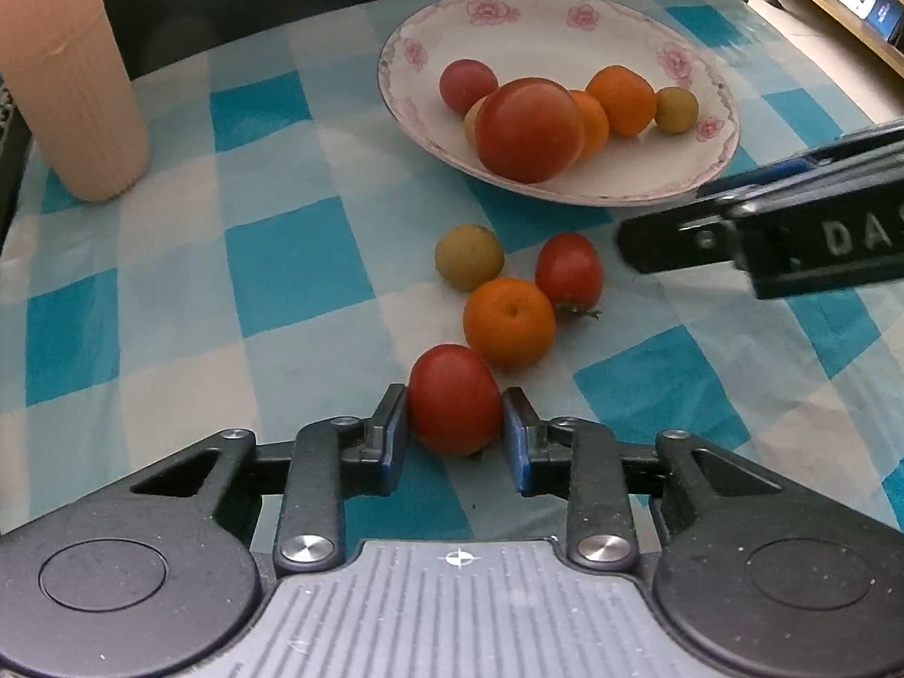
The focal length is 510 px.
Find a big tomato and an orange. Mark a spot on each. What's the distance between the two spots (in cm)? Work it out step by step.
Big tomato: pixel (529, 130), depth ≈ 17.5 cm
Orange: pixel (509, 321), depth ≈ 16.2 cm
Gap across the image ≈ 6.8 cm
Depth gap = 17.5 − 16.2 = 1.3 cm
Straight-line distance = √(gap across the image² + depth gap²) = √(6.8² + 1.3²) = 6.9 cm
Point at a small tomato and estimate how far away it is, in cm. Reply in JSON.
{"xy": [569, 270], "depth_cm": 17.6}
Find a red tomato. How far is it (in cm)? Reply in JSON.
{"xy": [453, 394], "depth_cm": 13.6}
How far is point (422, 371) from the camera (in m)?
0.14
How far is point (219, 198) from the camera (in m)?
0.21
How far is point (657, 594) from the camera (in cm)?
5.2
